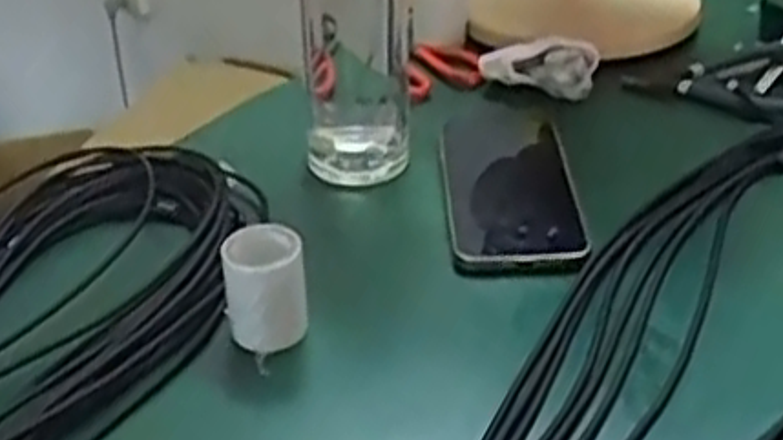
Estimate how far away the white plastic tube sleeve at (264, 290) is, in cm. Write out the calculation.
Opposite edges: (258, 223), (271, 354)
Physical size ~ 6.7 cm
Apparent size = sqrt((271 - 258)**2 + (354 - 223)**2) = 132 px
Focal length ~ 1130 px
Depth = focal length * physical size / apparent size = 1130 * 6.7 / 132 = 57.4 cm
